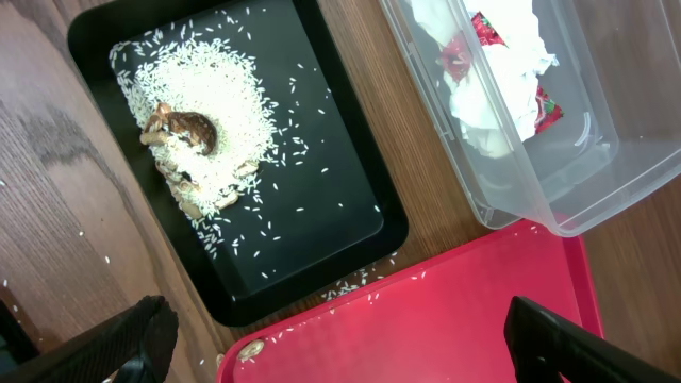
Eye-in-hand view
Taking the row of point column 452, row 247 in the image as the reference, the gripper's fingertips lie below it.
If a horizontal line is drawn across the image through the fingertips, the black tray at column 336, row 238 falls above it.
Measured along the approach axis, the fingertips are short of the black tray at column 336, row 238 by 21.5 cm.
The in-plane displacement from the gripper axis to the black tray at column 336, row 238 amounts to 0.4 cm to the left and 11.9 cm down.
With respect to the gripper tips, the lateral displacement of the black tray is 0.4 cm to the left.
